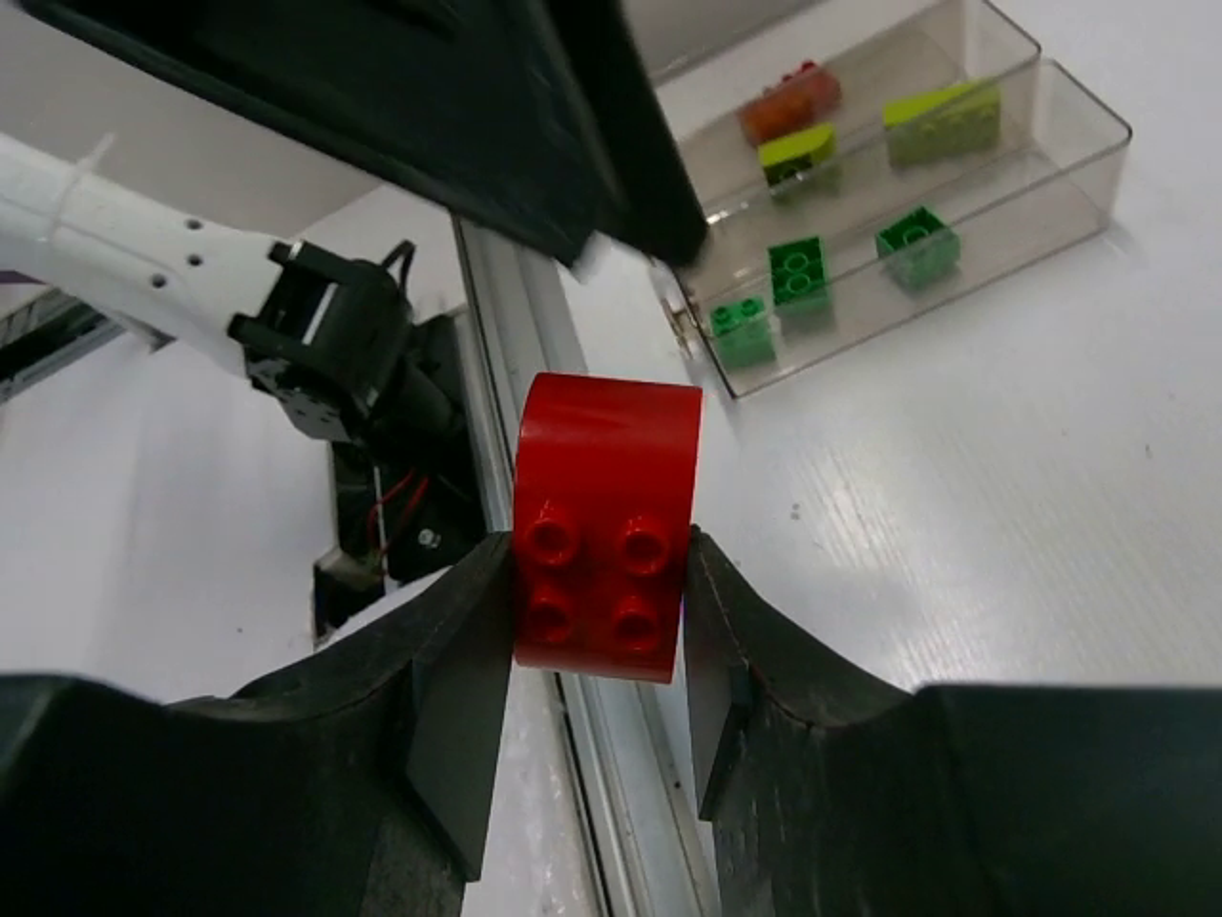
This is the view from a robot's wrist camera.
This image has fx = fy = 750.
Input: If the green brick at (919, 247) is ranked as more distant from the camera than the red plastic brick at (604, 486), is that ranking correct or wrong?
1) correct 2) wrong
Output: 1) correct
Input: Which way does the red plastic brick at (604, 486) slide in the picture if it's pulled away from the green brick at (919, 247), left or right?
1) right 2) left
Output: 2) left
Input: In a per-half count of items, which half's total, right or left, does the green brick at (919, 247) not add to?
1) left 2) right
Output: 1) left
